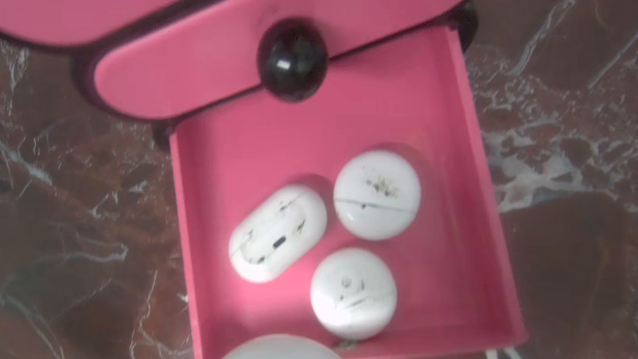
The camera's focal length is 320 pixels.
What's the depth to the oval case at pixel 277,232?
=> 7.3in
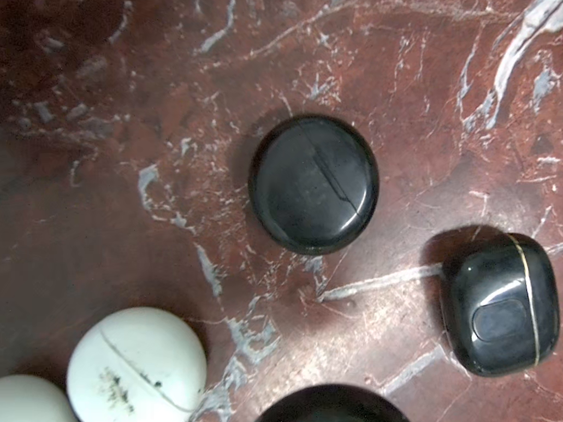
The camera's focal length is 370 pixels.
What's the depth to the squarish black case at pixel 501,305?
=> 5.5in
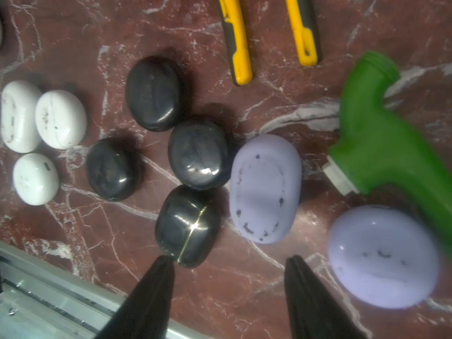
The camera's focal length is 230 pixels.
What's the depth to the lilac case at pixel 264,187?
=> 4.9in
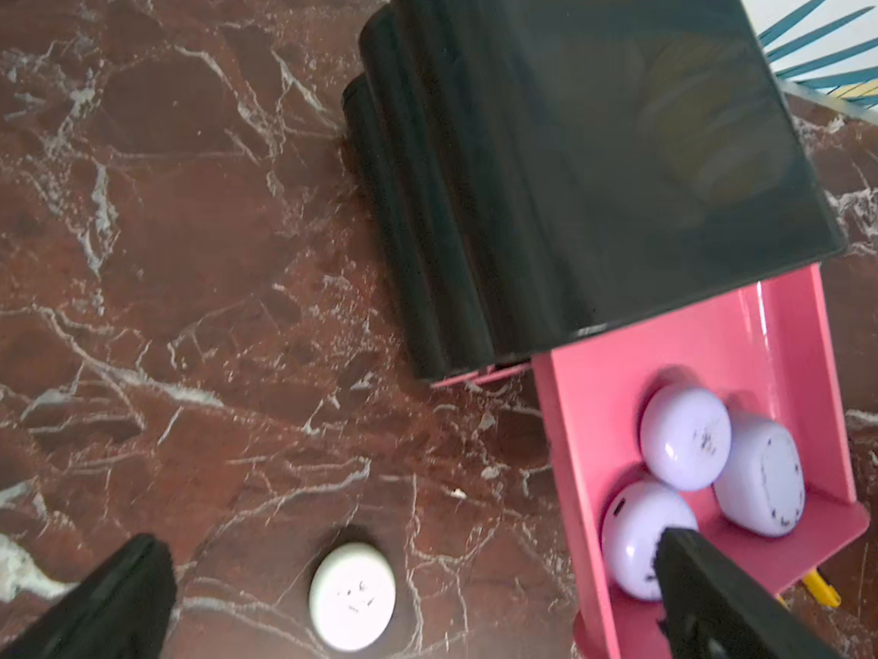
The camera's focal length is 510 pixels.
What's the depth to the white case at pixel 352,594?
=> 11.3in
